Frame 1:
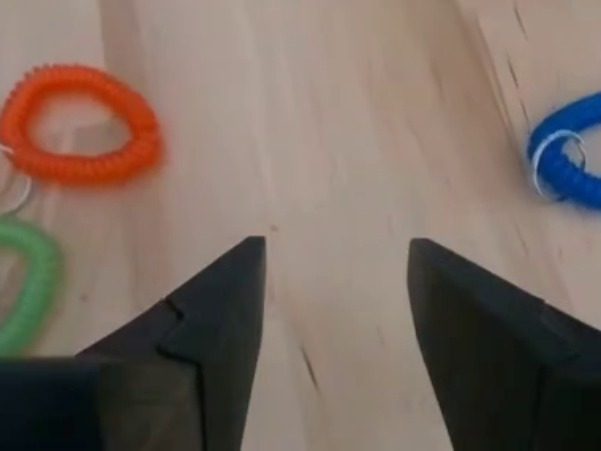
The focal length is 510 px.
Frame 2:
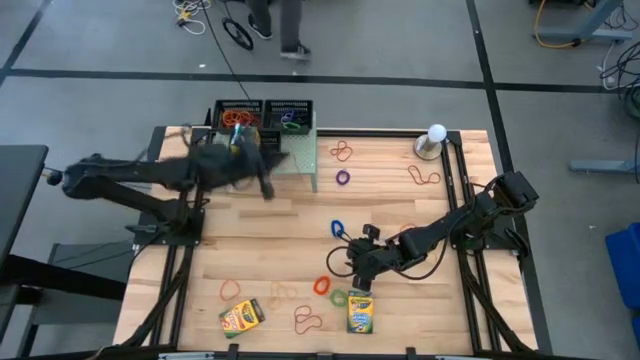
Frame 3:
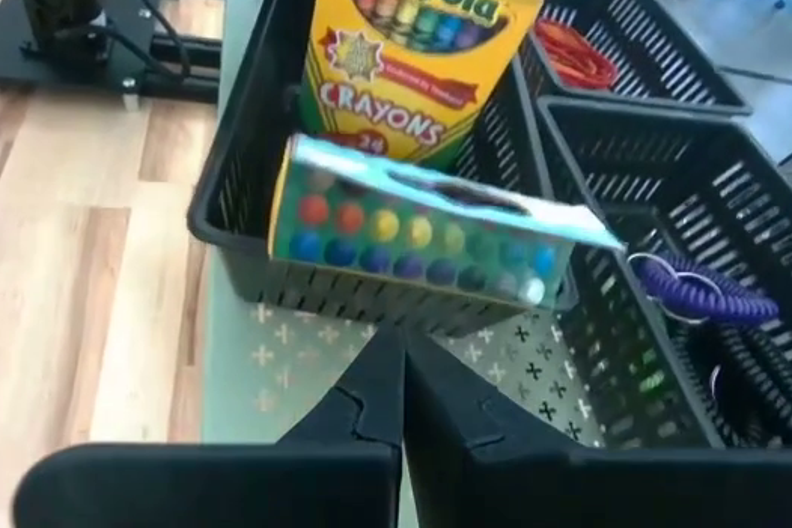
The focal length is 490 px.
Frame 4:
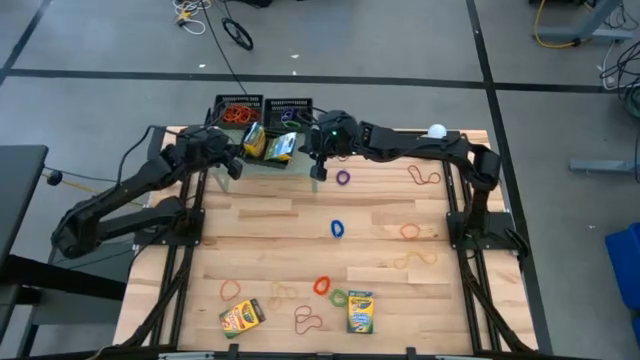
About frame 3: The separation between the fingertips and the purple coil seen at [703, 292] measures 15.2 cm.
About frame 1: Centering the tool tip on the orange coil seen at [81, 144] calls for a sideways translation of 8.8 cm to the left.
